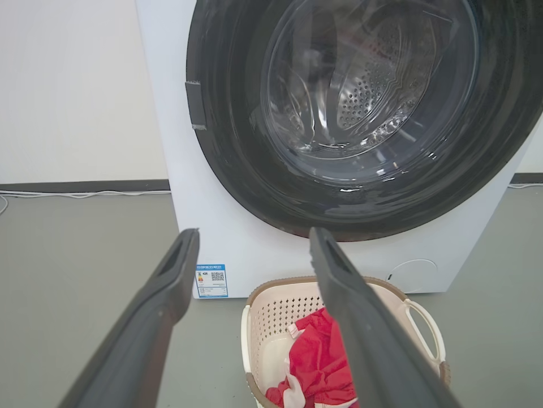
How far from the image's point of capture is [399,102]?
446mm

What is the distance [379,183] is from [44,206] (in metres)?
1.150

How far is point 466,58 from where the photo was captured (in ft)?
1.219

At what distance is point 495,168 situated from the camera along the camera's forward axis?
0.422 metres

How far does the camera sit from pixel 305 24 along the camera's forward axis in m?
0.355

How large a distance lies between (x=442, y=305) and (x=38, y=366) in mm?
892

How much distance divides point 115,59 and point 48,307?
0.738 metres

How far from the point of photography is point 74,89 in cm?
86.8

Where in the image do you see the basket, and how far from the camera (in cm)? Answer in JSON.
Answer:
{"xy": [274, 318], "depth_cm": 54.7}

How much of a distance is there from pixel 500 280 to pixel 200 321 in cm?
77.5

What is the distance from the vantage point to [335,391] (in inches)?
16.64

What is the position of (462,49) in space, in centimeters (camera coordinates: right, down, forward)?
(25.8, -20.9, 36.7)

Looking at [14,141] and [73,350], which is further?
[14,141]

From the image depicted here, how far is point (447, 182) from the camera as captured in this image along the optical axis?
1.428ft

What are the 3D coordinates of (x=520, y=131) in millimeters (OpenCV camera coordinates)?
(351, -103, 389)

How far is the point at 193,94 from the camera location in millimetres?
349

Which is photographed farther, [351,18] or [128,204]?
[128,204]

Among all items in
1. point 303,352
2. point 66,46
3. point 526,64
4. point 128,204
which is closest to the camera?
point 526,64
